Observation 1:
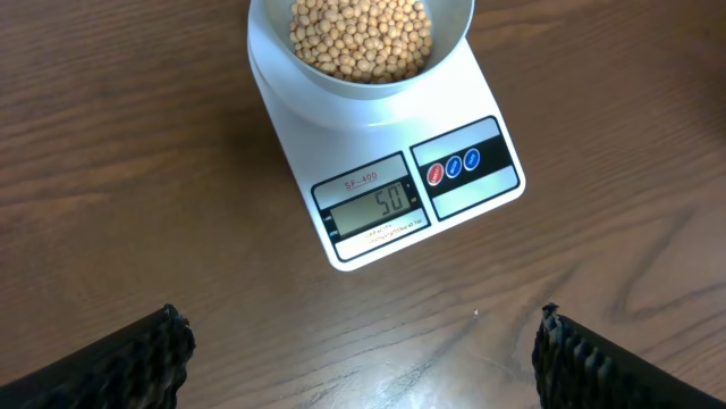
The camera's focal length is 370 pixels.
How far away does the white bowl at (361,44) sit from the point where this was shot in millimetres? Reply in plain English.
226 millimeters, roughly.
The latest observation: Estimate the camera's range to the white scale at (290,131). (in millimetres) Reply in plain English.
Somewhere near 243 millimeters.
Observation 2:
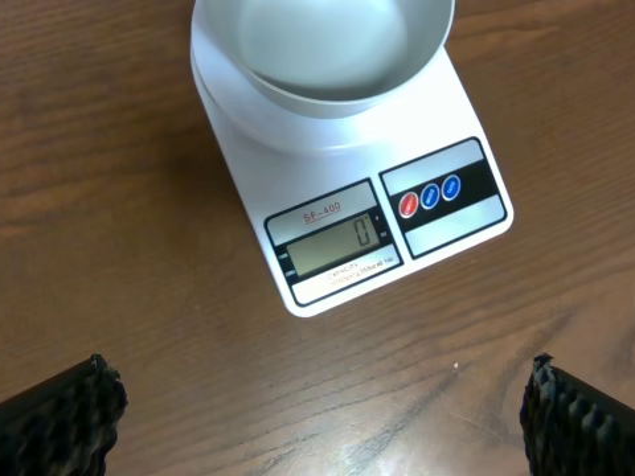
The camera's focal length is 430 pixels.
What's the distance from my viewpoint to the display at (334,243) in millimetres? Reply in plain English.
Somewhere near 248 millimeters.
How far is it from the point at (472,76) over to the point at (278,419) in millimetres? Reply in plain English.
I'd say 255 millimeters.
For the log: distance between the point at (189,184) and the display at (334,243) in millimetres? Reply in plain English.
About 97 millimeters apart.
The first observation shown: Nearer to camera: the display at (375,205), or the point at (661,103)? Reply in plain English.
The display at (375,205), by the look of it.
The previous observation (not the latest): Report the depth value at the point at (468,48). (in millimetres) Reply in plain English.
265 millimeters.
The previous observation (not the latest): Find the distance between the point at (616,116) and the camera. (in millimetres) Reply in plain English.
Approximately 296 millimeters.
